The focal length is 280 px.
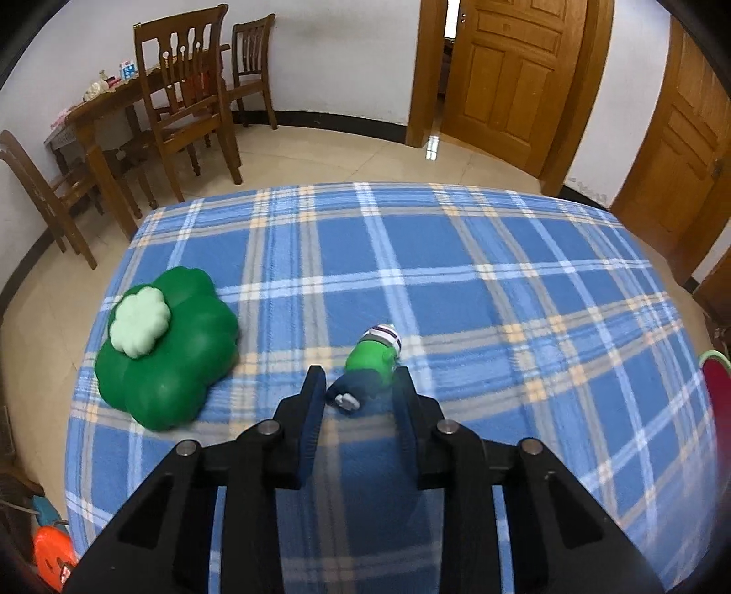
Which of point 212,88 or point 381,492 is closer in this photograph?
point 381,492

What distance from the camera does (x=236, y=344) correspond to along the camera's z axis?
139 millimetres

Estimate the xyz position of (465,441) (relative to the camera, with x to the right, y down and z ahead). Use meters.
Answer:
(0.028, 0.038, 0.066)

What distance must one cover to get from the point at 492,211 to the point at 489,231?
0.033 m

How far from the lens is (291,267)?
6.76 inches

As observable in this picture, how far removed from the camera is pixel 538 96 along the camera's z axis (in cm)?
106.7

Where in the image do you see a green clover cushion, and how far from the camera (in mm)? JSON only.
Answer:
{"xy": [166, 347], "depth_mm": 108}

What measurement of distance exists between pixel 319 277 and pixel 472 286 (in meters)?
0.095

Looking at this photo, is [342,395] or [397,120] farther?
[397,120]

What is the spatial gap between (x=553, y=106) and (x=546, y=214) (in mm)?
1623

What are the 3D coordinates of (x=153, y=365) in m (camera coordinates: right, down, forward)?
(-0.096, 0.029, 0.101)

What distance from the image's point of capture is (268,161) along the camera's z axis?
139.2 cm

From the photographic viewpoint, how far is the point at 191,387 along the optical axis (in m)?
0.107

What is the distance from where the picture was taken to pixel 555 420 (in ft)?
0.379

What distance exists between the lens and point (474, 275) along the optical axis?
0.568ft

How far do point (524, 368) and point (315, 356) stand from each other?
114 mm

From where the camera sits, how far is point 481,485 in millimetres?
50

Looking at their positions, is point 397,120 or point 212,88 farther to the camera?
point 397,120
